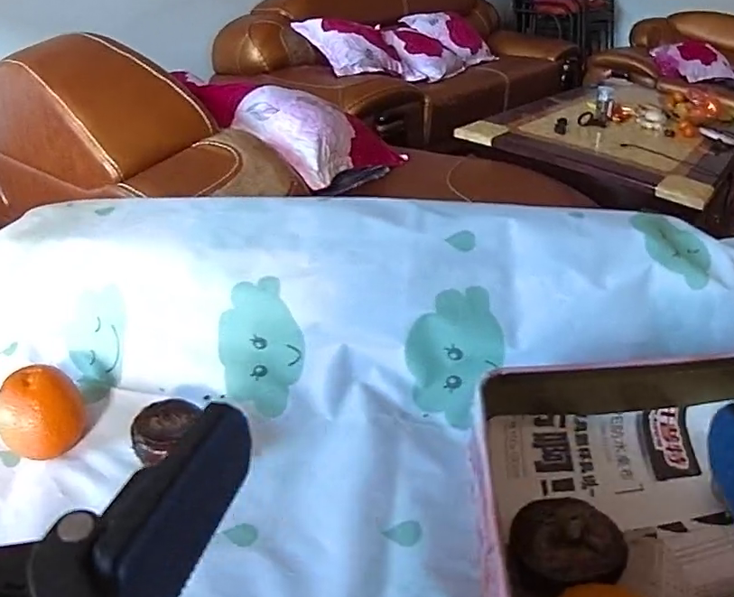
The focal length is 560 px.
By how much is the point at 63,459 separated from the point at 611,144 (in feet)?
5.437

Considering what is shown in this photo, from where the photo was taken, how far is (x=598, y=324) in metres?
0.235

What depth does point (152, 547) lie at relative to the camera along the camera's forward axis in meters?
0.074

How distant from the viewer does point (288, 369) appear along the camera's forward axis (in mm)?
258

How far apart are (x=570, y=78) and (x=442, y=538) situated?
3.565 m

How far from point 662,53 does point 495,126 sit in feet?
6.934

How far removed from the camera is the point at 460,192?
135.9cm

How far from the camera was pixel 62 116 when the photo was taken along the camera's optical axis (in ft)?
3.170

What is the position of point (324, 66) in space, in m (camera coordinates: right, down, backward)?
(-0.212, -0.988, -2.239)

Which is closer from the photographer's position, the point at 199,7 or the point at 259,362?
the point at 259,362

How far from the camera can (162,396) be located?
26.1 cm

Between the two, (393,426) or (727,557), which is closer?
(727,557)

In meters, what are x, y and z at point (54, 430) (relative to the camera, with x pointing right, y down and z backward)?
(-0.144, 0.061, -0.218)

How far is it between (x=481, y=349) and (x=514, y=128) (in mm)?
1551

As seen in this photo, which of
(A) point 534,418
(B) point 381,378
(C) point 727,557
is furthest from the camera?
(B) point 381,378

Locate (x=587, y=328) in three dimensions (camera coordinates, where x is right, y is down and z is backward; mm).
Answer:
(99, 15, -236)

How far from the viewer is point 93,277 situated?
274 millimetres

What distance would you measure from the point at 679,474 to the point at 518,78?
9.292 ft

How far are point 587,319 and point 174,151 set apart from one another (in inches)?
38.34

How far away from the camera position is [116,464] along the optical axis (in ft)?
0.741

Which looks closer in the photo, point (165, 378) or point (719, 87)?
point (165, 378)

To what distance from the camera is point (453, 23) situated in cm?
280.6

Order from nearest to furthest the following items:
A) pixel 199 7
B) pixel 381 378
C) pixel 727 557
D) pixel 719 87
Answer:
pixel 727 557 < pixel 381 378 < pixel 199 7 < pixel 719 87
